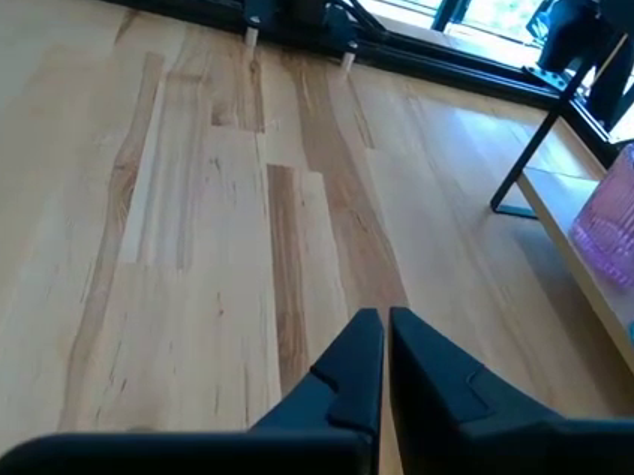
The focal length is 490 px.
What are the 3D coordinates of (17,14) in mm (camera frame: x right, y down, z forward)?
(-257, -191, 429)

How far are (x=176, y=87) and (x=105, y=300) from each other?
8.97 inches

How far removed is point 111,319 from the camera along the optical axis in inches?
9.74

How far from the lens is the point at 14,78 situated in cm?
36.4

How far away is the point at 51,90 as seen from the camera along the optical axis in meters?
0.37

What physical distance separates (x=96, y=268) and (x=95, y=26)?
29.1 centimetres

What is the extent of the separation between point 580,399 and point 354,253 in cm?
17.1

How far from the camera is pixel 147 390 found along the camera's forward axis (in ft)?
0.74

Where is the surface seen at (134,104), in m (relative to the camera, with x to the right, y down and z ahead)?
(-0.141, -0.103, 0.385)

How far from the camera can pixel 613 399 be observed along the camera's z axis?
0.30m

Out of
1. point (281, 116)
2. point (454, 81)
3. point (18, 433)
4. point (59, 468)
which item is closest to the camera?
point (59, 468)

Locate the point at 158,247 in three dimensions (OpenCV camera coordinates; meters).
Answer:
(-0.093, 0.006, 0.288)

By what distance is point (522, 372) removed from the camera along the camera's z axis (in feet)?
0.98

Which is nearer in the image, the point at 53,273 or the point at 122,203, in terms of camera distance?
the point at 53,273

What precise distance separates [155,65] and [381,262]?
0.27m

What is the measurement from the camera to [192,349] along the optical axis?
247 mm

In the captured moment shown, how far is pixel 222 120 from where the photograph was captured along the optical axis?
403mm

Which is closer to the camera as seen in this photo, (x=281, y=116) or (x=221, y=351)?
(x=221, y=351)

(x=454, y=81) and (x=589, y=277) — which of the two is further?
(x=454, y=81)

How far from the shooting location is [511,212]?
0.43 m

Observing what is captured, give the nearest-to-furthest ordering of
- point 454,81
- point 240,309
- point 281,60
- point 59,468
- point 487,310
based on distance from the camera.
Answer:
point 59,468
point 240,309
point 487,310
point 281,60
point 454,81

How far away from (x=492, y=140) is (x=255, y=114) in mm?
265

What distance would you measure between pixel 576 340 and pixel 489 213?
0.13 meters
